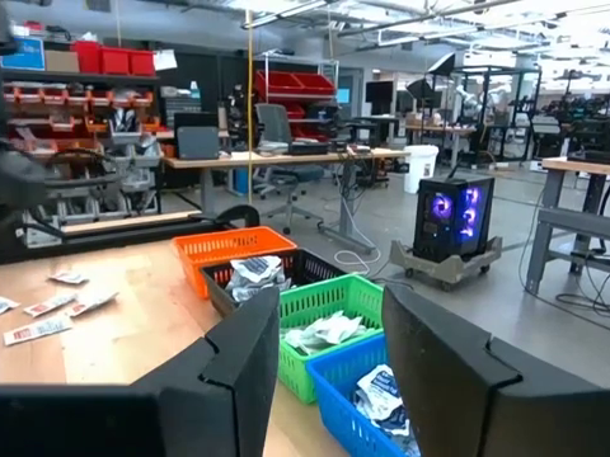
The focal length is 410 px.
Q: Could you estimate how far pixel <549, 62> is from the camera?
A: 4.78 metres or so.
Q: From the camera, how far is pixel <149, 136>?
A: That's 2.08 metres.
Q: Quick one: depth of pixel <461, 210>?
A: 2.31 metres from the camera.
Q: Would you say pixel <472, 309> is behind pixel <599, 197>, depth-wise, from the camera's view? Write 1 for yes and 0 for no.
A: 0
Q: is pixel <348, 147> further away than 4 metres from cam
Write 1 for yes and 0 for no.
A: 0
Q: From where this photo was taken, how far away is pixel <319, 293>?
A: It's roughly 0.46 metres from the lens.
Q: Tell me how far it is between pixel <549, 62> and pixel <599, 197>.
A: It's about 3.02 metres.
